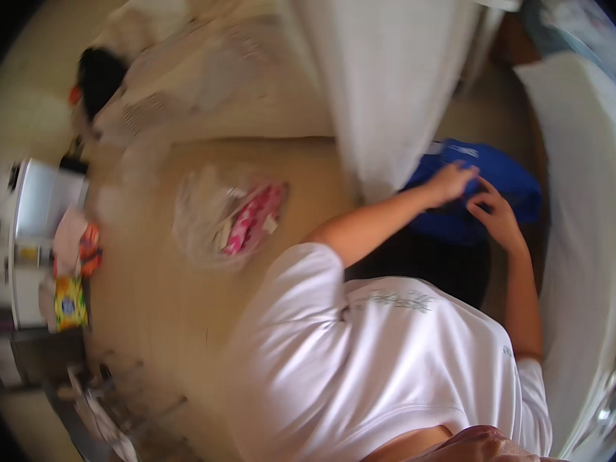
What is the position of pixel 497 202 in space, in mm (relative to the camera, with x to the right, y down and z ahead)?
(330, -53, 316)

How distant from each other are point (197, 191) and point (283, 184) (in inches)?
12.44

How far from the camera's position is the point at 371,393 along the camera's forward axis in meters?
0.144

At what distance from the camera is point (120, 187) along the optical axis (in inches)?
42.02

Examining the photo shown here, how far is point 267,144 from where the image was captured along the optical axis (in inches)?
32.83

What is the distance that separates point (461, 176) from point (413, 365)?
1.084ft

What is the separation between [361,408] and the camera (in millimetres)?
135

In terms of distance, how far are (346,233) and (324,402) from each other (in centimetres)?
27.7

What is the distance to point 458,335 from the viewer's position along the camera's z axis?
202mm

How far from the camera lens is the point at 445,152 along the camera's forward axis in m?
0.472

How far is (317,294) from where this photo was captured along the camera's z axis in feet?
0.793

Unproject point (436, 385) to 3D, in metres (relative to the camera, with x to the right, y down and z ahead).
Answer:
(0.115, 0.139, 0.158)

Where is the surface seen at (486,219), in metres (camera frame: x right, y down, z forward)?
(0.313, -0.023, 0.329)

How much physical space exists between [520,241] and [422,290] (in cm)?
23.9

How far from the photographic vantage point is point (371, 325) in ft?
0.658

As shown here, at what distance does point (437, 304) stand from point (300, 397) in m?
0.179

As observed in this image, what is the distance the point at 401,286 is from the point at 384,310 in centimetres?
5.0

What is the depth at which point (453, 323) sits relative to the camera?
0.211m
